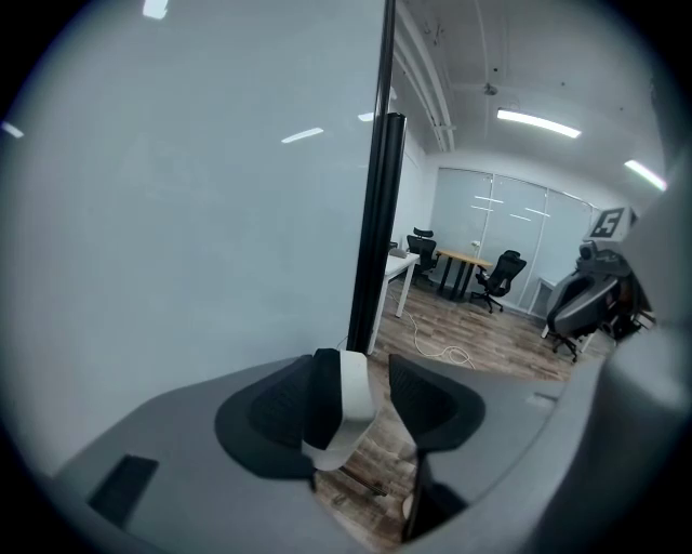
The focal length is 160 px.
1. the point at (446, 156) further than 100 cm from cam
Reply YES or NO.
YES
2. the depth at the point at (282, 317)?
~9.3 cm
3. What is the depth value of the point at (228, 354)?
~6.7 cm
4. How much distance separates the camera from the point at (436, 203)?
~298.4 cm
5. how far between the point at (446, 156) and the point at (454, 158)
~18.2 cm
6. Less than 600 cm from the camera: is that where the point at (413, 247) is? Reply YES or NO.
YES
